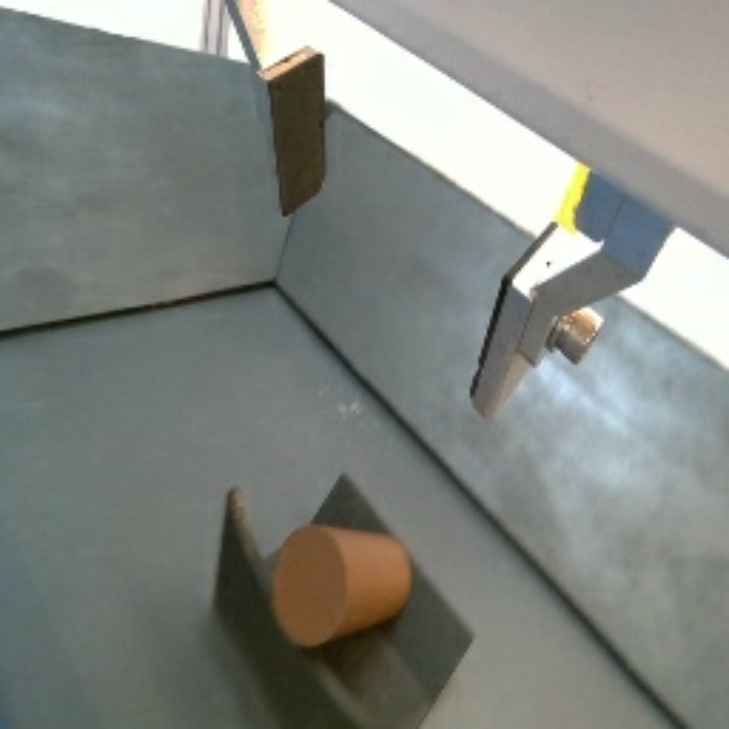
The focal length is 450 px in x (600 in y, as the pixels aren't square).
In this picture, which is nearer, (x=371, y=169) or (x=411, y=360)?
(x=411, y=360)

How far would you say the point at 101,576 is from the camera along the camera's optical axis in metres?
0.264

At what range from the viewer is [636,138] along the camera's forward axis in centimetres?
6.5

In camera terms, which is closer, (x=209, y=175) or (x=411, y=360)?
(x=411, y=360)

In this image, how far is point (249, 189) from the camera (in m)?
0.531

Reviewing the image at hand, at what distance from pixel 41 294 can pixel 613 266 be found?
1.424ft

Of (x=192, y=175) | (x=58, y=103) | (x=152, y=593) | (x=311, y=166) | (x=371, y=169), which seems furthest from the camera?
(x=371, y=169)

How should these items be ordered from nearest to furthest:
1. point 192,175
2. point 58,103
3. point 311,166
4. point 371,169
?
point 311,166 < point 58,103 < point 192,175 < point 371,169

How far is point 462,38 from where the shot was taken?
8.0cm

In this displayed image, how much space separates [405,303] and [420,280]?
25 millimetres

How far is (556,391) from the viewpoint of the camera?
405 mm

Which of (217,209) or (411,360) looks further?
(217,209)

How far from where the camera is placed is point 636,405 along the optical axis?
382 millimetres

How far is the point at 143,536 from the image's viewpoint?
28.9 cm

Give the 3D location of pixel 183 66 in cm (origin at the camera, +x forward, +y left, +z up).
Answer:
(48.4, 18.9, 24.8)

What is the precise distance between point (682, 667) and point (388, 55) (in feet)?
2.048

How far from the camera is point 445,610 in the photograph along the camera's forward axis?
0.277 meters

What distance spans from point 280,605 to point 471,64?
0.621ft

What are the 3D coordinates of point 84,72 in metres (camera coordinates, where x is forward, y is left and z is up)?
(0.415, 0.256, 0.209)

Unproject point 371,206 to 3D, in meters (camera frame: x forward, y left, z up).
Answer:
(0.538, -0.019, 0.146)

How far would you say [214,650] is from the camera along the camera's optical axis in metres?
0.257

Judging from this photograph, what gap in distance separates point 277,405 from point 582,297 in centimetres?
33.9

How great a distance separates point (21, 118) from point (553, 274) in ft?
1.497
